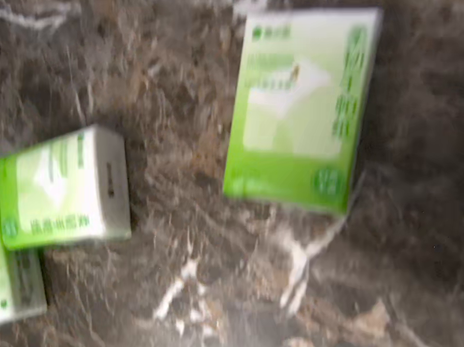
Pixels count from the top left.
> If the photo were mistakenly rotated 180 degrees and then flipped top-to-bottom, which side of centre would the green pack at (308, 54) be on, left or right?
left
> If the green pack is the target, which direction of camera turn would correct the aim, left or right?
right
